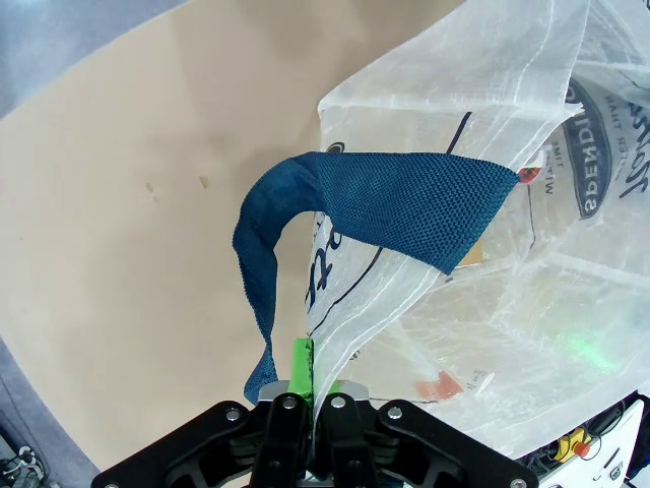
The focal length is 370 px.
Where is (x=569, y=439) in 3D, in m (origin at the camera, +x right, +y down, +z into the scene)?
(0.497, 0.370, 0.593)

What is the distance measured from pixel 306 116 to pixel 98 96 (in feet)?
0.748

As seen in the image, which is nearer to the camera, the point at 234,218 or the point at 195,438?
the point at 195,438

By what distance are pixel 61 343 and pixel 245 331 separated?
248mm

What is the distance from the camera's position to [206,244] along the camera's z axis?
36.8cm

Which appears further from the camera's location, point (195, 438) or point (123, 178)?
point (123, 178)

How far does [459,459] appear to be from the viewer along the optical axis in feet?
0.260

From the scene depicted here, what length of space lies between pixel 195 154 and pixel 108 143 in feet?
0.330

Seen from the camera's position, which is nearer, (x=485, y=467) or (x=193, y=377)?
(x=485, y=467)

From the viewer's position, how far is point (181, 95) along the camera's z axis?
1.057 ft

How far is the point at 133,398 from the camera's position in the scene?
15.79 inches

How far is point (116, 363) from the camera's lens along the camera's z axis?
0.386 meters

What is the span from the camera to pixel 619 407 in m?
0.598

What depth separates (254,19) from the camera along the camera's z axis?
0.310 meters

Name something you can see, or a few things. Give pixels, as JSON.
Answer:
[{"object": "navy strap", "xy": [387, 203]}]

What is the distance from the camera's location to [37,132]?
0.984 feet

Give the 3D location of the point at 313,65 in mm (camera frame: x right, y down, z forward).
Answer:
(-19, -198, 332)

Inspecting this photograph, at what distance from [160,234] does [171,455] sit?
1.058 feet
